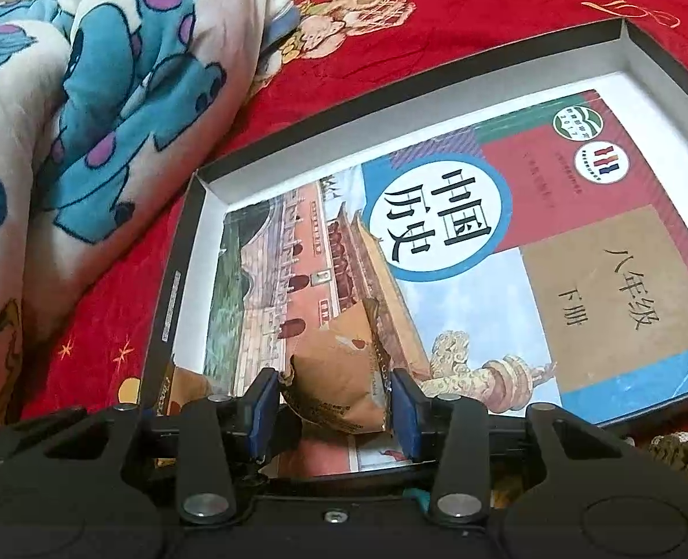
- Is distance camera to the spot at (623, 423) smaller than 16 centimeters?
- Yes
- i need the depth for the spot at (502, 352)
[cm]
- Around 16.8 centimeters.
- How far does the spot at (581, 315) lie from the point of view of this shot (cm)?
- Approximately 16.0 centimeters.
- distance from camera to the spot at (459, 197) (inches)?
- Roughly 8.7 inches from the viewpoint.
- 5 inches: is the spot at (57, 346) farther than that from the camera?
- Yes
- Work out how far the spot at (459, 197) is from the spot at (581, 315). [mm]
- 93 millimeters
